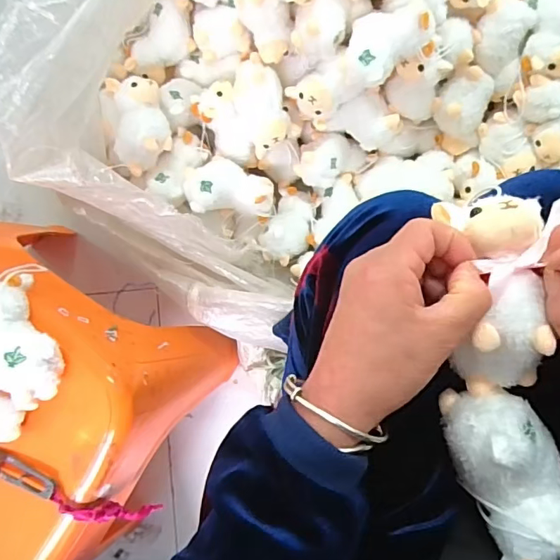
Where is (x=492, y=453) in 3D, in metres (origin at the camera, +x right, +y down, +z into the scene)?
(0.125, 0.102, 0.288)

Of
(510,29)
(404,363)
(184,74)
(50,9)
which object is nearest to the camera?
(404,363)

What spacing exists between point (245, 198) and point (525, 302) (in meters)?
0.46

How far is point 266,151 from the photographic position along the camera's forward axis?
699mm

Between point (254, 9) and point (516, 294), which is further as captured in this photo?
point (254, 9)

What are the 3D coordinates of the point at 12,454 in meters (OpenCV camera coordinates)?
(-0.273, 0.178, 0.497)

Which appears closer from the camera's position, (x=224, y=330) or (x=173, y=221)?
(x=173, y=221)

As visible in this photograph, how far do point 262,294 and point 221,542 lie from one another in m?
0.39

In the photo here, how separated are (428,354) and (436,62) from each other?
1.574 ft

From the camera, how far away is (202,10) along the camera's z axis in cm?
66.6

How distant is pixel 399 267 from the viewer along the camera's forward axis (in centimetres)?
26.5

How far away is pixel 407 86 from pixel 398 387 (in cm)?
49.1

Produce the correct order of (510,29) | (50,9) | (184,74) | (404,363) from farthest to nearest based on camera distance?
(184,74) > (510,29) > (50,9) > (404,363)

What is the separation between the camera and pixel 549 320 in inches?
10.87

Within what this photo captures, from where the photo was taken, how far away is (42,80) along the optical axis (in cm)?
48.6

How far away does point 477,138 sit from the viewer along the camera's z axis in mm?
682

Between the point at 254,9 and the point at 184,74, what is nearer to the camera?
the point at 254,9

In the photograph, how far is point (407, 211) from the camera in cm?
34.7

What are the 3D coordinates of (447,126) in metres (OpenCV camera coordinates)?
(0.232, -0.213, 0.675)

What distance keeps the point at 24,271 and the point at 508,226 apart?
45.0 cm

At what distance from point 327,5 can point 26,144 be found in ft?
1.25

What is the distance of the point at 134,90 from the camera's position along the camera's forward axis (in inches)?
24.67

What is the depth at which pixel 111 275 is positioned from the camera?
2.688 feet
